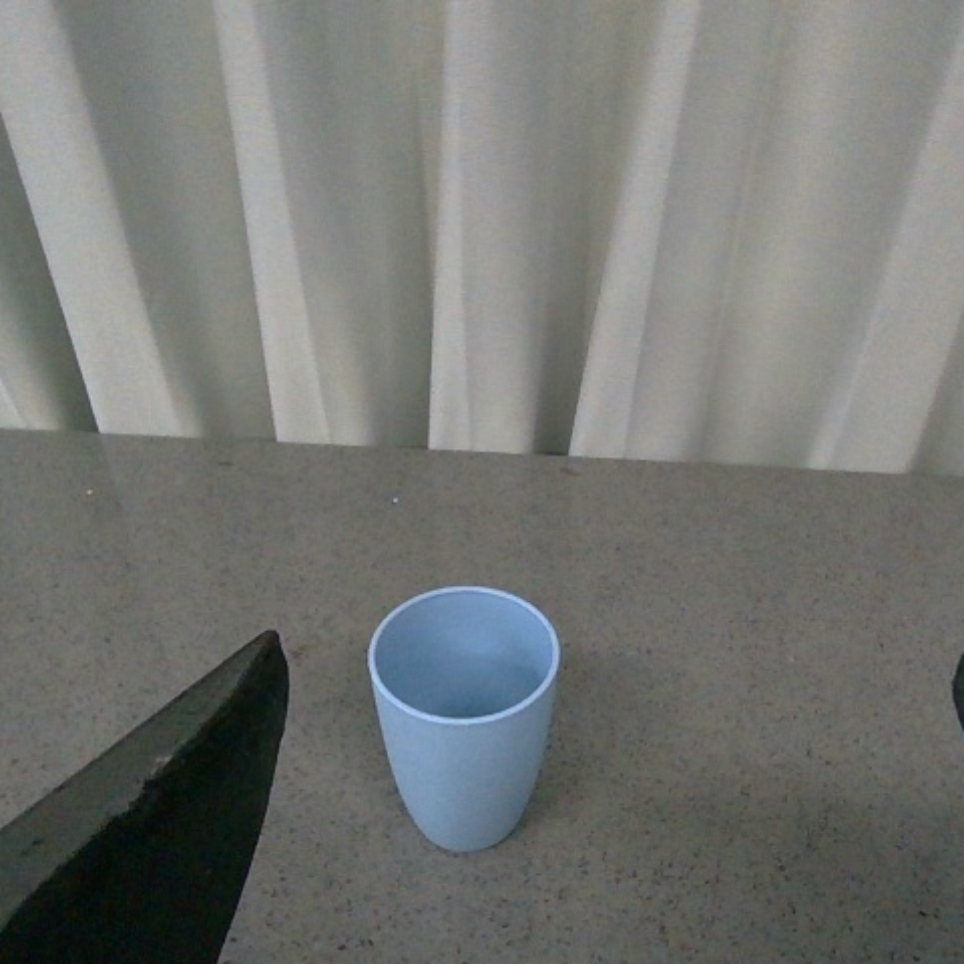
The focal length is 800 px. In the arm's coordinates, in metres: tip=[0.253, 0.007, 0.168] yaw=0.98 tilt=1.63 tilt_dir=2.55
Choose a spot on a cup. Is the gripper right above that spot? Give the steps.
Cup: at (462, 657)
Going straight down, the gripper lands: below the image
Gap right in the image ≈ -0.040 m
Gap up in the image ≈ 0.228 m
Image right, in the arm's axes = (cos(yaw), sin(yaw)) = (cos(0.98), sin(0.98)) = (0.557, 0.830)
Image up, in the arm's axes = (-sin(yaw), cos(yaw)) = (-0.830, 0.557)
Move = gap right × image right + gap up × image up = -0.040 × (0.557, 0.830) + 0.228 × (-0.830, 0.557) = (-0.212, 0.094) m
Goal = tip + move = (0.253, 0.007) + (-0.212, 0.094) = (0.041, 0.101) m
Length of the move = √((-0.212)² + 0.094²) = 0.232 m
Lined up (within 0.02 m)? 0.232 ≥ 0.02, so no
